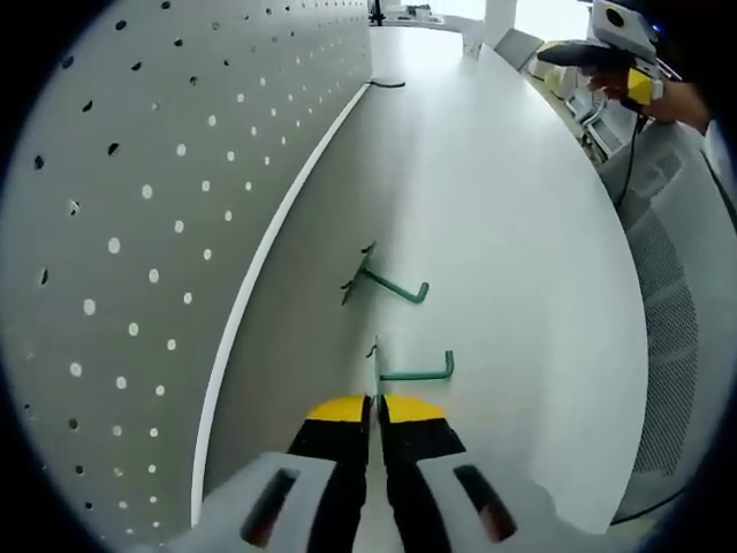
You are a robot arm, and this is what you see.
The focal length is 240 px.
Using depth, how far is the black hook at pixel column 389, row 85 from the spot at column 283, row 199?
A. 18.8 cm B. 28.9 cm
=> B
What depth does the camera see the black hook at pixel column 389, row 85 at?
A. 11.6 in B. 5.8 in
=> A
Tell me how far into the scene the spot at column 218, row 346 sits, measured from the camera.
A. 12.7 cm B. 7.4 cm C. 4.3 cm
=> A
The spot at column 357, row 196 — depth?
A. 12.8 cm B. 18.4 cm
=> B
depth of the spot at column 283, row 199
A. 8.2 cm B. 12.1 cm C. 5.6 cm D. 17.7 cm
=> D
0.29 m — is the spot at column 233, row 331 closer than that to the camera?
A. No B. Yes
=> B
